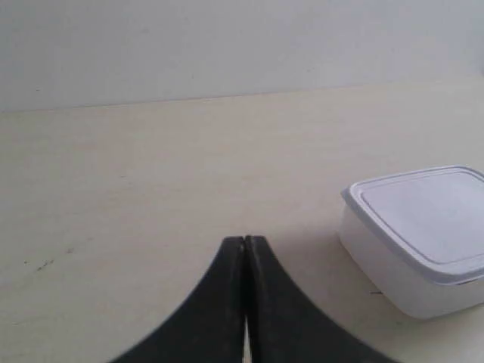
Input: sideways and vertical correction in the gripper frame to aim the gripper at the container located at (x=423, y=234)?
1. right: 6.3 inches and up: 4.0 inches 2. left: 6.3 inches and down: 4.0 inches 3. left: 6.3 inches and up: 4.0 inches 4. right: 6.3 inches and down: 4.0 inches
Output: 4. right: 6.3 inches and down: 4.0 inches
